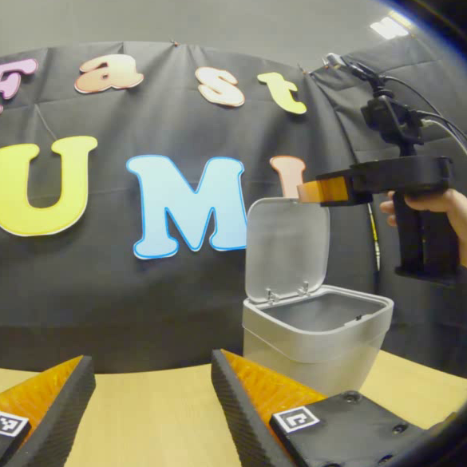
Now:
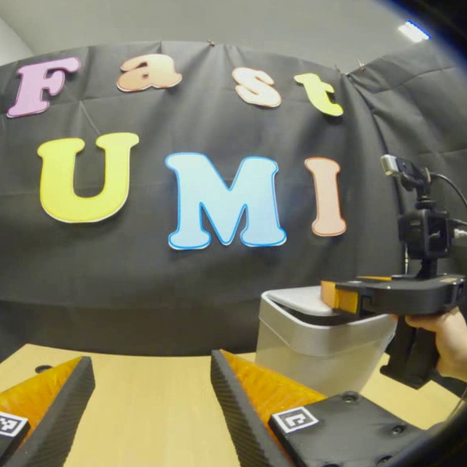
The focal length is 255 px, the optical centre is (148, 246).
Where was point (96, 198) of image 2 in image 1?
[53, 208]
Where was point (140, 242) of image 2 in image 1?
[103, 253]
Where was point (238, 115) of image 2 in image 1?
[201, 115]
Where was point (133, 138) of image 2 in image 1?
[91, 142]
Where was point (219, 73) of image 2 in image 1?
[181, 72]
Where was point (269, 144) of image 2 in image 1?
[233, 144]
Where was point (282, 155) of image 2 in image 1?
[247, 155]
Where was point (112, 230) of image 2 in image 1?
[72, 242]
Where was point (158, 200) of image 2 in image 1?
[120, 207]
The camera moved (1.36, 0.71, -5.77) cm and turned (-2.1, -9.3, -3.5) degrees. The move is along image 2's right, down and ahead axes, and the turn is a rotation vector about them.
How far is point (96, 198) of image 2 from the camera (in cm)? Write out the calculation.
Same point in image 1: (53, 208)
Lens distortion: too large to triangulate
Depth by eye ≈ 77.1 cm
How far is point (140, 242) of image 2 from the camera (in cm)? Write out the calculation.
Same point in image 1: (103, 253)
Lens distortion: small
Corrected for the turn = (103, 253) rotated by (2.1, 9.3, 3.5) degrees = (145, 242)
Parallax in x = 145 - 140 = 5 px, too small to triangulate
Depth by eye ≈ 76.9 cm
